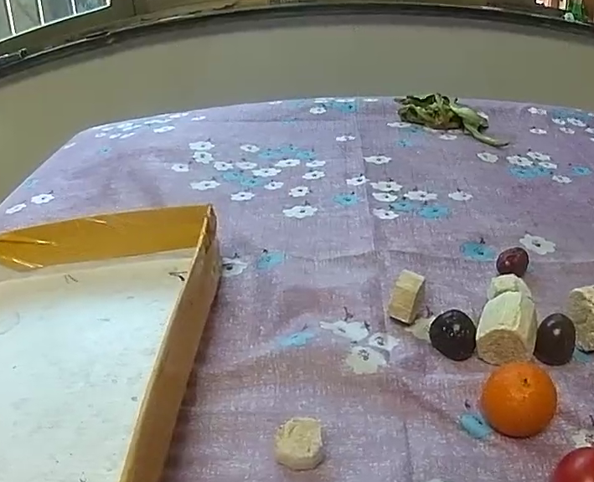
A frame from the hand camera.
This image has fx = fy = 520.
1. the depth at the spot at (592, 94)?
1.27 metres
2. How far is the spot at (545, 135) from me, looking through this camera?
0.58 metres
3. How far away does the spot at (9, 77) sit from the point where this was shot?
1.26 metres
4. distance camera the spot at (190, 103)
1.32 metres
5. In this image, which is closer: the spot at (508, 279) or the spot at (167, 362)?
The spot at (167, 362)
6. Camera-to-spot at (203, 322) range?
0.28 metres
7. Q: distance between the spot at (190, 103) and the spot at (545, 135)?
0.97 metres
